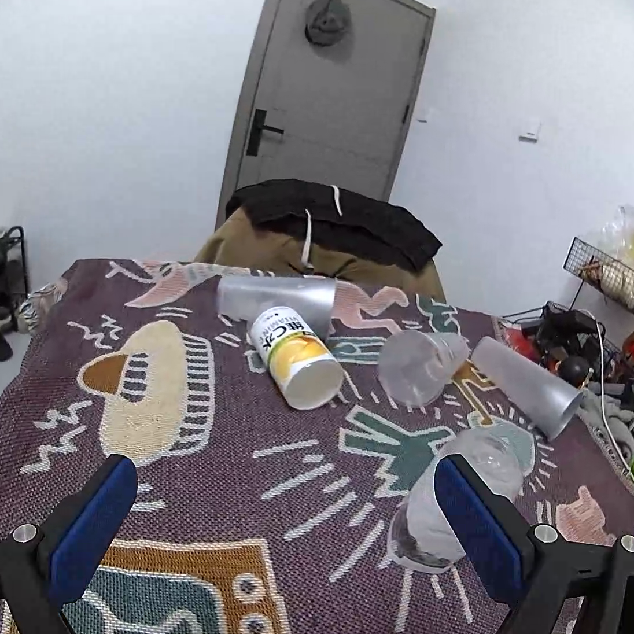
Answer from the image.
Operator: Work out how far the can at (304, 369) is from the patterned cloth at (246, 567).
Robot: 7.0 inches
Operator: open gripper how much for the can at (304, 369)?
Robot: 2.3 inches
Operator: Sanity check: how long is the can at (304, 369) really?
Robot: 4.7 inches
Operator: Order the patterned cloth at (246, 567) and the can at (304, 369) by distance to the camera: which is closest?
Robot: The patterned cloth
